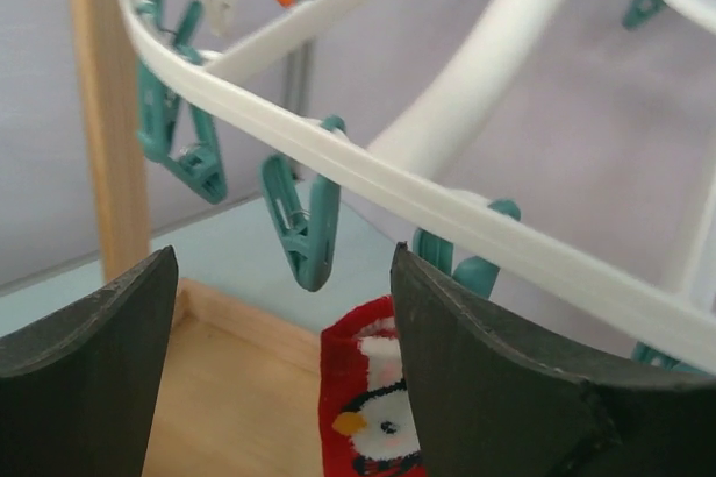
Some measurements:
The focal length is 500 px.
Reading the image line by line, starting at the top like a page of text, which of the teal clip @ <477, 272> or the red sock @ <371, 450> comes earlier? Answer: the teal clip
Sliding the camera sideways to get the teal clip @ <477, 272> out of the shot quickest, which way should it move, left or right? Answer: left
